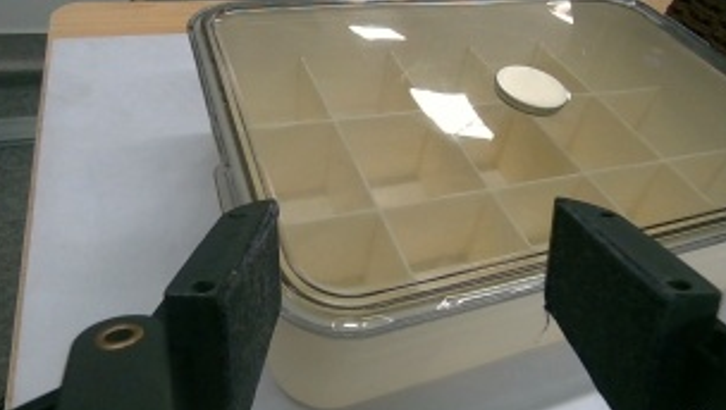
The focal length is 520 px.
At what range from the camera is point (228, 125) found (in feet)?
0.664

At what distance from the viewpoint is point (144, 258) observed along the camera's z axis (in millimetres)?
248

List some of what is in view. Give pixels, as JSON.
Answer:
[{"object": "see-through lid", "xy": [521, 146]}]

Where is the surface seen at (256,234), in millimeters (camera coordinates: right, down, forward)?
(-18, 5, 87)

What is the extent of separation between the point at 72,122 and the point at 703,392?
33.2cm

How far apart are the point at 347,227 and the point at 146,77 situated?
213 mm

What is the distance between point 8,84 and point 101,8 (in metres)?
1.054

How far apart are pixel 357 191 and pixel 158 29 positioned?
0.283 meters

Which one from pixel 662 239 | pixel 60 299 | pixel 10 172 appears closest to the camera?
pixel 662 239

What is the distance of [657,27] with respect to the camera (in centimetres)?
33.7

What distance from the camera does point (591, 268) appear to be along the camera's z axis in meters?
0.086

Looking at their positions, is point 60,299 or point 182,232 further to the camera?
point 182,232

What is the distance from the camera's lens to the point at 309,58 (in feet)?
0.998

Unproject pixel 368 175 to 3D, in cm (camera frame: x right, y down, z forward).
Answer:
(0.3, -1.7, 29.3)

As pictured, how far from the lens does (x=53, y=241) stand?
247 mm

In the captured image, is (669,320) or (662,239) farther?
(662,239)

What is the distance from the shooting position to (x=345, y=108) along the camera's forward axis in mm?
336

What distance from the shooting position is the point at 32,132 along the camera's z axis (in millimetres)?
1152
